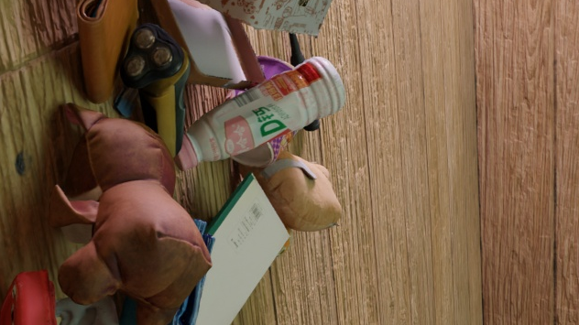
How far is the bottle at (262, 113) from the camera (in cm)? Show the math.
Edge pixels: (180, 166), (342, 82)
True size ~ 19.8 cm
Size in pixels = sqrt((342 - 180)**2 + (166 - 82)**2) = 182 px
Focal length ~ 840 px
Distance from the camera = focal length * true size / size in pixels = 840 * 19.8 / 182 = 91.4 cm
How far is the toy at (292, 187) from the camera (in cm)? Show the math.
Edge pixels: (281, 154), (333, 226)
True size ~ 11.8 cm
Size in pixels = sqrt((333 - 281)**2 + (226 - 154)**2) = 89 px
Distance from the camera = focal length * true size / size in pixels = 840 * 11.8 / 89 = 111.4 cm
